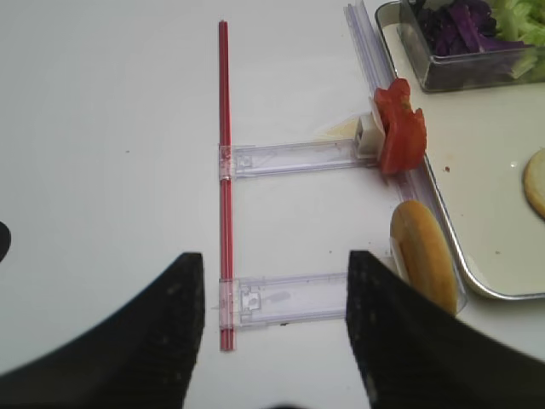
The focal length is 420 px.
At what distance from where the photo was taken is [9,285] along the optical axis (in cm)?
35.4

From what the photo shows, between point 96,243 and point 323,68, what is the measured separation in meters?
0.303

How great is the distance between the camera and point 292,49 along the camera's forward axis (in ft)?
1.641

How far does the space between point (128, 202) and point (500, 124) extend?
14.68 inches

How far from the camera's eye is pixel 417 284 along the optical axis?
0.889 feet

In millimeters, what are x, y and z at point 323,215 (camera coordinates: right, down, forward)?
(45, 28, 376)

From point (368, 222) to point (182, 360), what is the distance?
0.959ft

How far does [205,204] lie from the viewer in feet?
1.274

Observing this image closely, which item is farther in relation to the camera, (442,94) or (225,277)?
(442,94)

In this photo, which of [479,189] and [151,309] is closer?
[151,309]

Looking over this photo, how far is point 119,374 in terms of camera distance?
61 millimetres

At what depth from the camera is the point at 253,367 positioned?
30.9cm

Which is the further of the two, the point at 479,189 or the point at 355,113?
the point at 355,113

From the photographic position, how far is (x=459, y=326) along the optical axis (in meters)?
0.078

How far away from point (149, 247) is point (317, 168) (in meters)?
0.171

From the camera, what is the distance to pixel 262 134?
431 millimetres

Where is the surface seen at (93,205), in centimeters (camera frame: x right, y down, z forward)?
(-16.9, 2.0, 39.3)

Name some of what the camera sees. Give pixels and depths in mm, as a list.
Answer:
- tomato slices (398, 129): 349 mm
